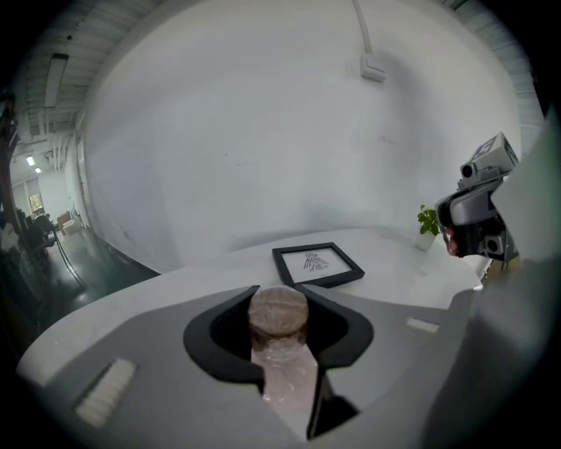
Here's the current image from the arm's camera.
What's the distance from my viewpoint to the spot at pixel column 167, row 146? 47.1 cm
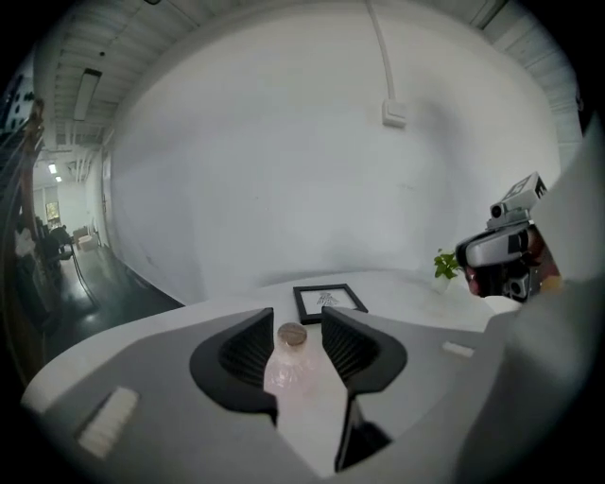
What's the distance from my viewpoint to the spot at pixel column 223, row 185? 60.1 cm
